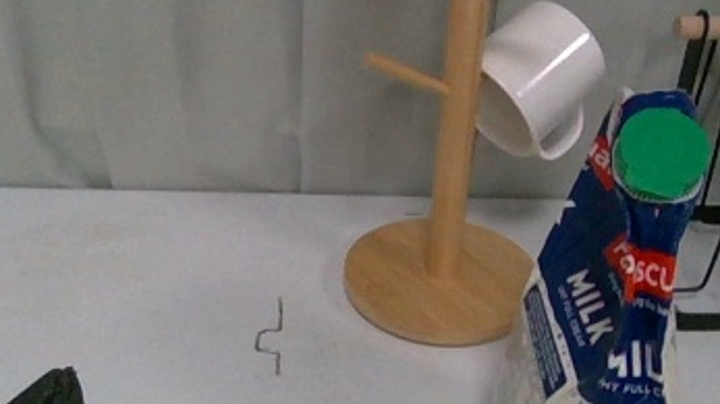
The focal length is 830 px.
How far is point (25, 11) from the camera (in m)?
0.544
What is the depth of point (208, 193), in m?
0.640
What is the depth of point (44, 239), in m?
0.585
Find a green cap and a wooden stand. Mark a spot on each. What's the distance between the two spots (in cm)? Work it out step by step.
Green cap: at (658, 158), depth ≈ 27.6 cm
Wooden stand: at (438, 278), depth ≈ 52.6 cm
Offset in the image plane ≈ 7.5 cm
Depth offset = 52.6 − 27.6 = 25.0 cm
Distance = √(offset in the image plane² + depth offset²) = √(7.5² + 25.0²) = 26.1 cm
